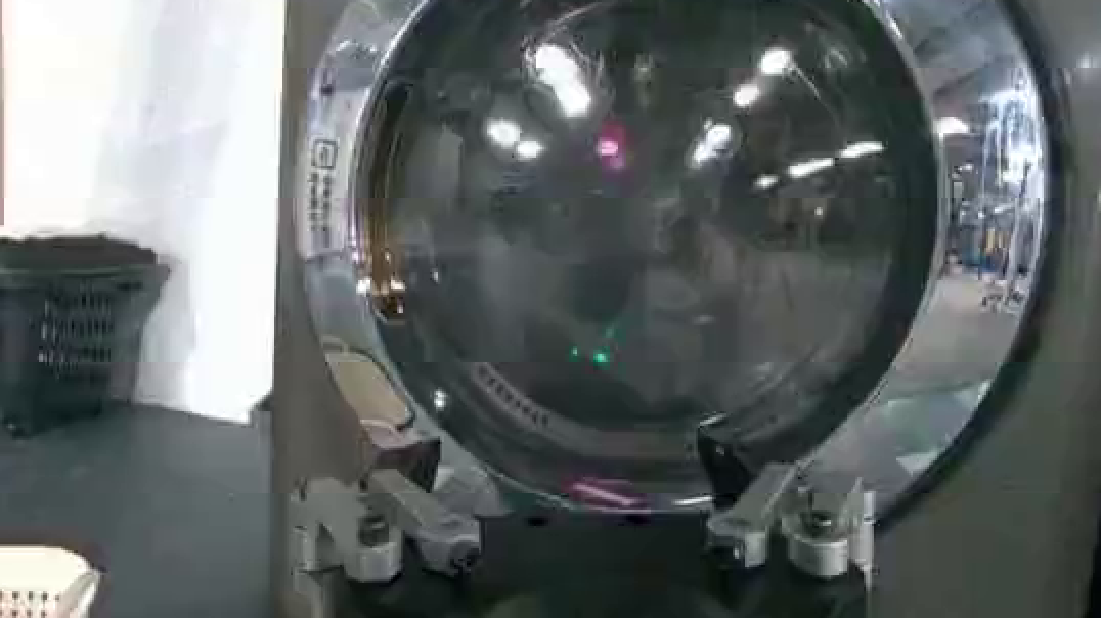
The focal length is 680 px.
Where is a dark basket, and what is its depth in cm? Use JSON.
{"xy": [23, 326], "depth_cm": 144.3}
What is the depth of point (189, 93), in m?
1.64
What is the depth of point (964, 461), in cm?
48.1
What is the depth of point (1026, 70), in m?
0.44
